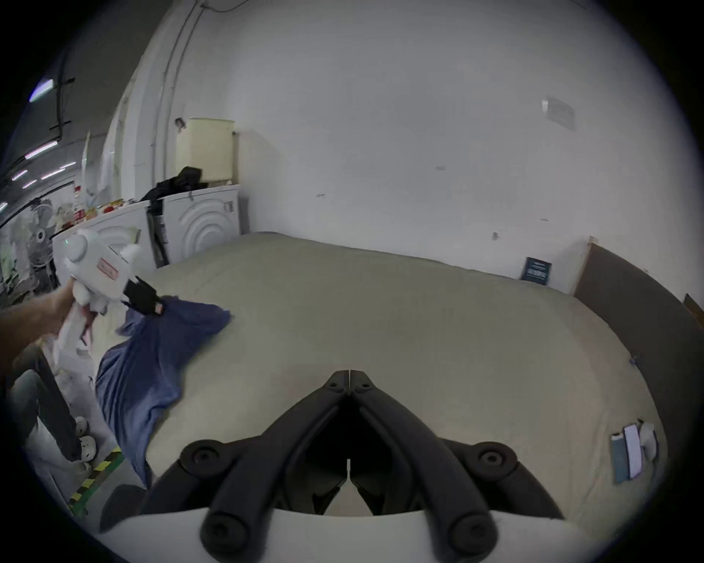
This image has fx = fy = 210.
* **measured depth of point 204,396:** 26.7 centimeters
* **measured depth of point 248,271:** 73.7 centimeters
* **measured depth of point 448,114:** 71.7 centimeters
